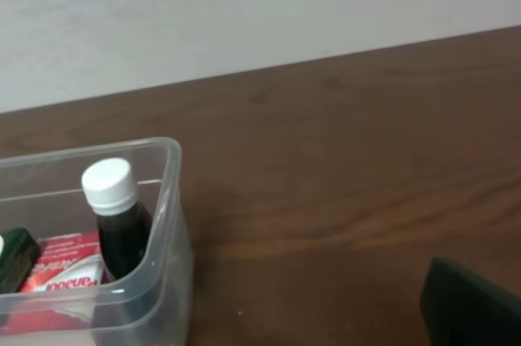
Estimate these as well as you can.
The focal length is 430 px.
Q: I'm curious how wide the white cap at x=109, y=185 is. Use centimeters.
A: 2.7 centimeters.
